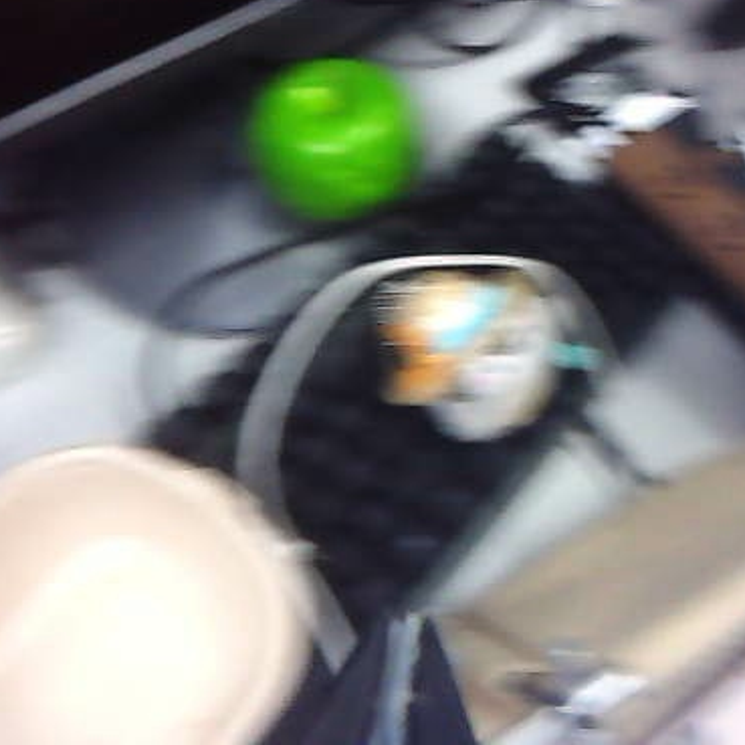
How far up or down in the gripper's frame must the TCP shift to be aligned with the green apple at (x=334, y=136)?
Down 0.078 m

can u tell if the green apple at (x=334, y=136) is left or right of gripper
Left

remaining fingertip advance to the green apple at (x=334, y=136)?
0.342 m

